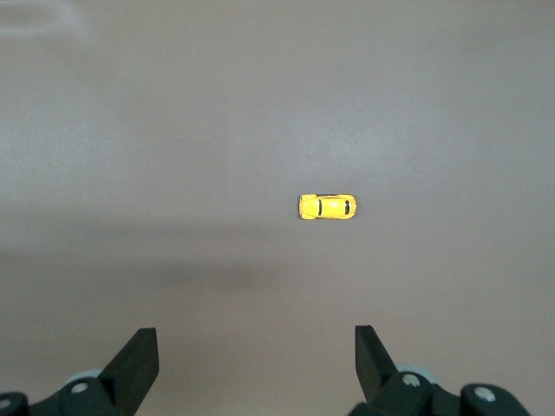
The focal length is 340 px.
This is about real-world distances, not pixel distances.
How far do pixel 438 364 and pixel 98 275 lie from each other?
2.343 ft

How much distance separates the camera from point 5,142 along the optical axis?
0.676 meters

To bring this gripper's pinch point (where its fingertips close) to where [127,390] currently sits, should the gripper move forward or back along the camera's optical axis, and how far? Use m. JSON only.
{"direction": "back", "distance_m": 0.042}

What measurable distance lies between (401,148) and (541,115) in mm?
261

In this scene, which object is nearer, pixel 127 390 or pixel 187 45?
pixel 127 390

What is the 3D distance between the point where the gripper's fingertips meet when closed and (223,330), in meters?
0.563

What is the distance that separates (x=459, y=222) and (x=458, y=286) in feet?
0.415

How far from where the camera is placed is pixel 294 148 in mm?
647

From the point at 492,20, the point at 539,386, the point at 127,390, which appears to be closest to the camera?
the point at 127,390

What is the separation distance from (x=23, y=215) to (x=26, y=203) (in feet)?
0.086

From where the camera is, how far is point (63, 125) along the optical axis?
0.666 meters

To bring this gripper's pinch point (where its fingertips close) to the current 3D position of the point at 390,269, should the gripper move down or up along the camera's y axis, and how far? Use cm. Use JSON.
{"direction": "down", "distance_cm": 5.7}

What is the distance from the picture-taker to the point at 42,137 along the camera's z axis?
0.671 metres

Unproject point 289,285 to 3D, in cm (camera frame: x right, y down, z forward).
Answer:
(1.9, 15.2, 67.0)

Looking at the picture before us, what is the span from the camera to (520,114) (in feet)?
2.028

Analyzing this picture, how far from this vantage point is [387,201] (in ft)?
2.119

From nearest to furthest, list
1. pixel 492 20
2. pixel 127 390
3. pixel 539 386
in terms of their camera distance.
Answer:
pixel 127 390
pixel 492 20
pixel 539 386

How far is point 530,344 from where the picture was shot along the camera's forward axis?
653 mm

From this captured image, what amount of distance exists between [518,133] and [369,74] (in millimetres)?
299

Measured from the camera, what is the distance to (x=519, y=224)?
0.635 metres

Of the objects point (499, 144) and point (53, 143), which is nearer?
point (499, 144)

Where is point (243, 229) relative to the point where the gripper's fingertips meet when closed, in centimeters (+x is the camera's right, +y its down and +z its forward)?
(-6.1, -2.0, 50.1)

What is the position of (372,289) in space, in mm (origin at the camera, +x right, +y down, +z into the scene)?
(183, 157, 661)

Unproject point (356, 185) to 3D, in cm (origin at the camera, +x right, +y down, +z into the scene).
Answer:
(14.9, -4.7, 64.6)

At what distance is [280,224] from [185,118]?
278 millimetres

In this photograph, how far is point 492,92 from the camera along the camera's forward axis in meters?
0.618

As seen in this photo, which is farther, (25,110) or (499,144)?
(25,110)
